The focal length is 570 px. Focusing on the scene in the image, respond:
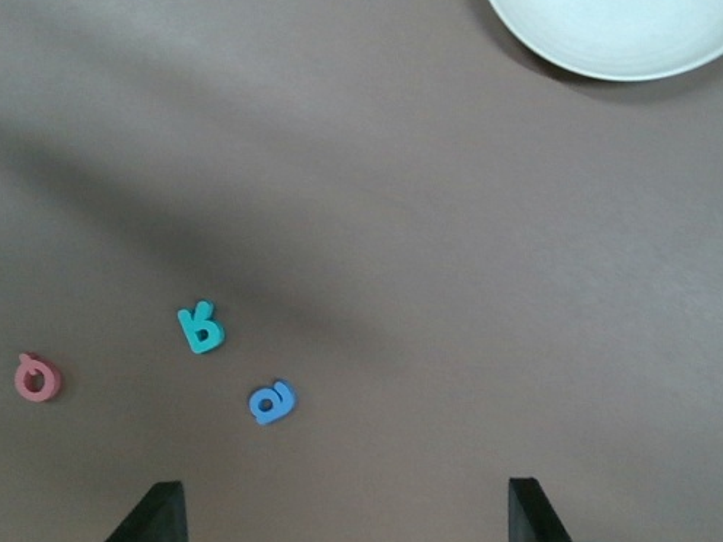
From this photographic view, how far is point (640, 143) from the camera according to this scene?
369 mm

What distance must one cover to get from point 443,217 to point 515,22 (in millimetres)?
134

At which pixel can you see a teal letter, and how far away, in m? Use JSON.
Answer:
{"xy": [201, 327], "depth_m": 0.414}

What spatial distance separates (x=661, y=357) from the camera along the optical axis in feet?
1.22

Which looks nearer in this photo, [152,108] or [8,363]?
[152,108]

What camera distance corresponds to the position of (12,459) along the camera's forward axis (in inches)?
17.81

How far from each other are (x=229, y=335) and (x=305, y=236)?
9.3cm

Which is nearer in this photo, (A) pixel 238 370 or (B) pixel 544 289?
(B) pixel 544 289

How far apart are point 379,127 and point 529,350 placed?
0.613ft

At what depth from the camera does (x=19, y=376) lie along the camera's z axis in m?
0.44

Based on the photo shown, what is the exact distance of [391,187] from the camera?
0.40 meters

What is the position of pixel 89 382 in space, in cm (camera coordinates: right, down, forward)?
(-20.9, 8.6, 43.8)

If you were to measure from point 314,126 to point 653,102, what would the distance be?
0.755ft

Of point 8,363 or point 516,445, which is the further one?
point 8,363

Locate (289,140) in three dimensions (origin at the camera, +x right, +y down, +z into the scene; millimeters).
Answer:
(-51, -92, 405)

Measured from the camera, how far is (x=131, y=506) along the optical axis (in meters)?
0.44

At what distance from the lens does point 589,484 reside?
38.3 cm

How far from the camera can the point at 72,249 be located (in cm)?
43.5
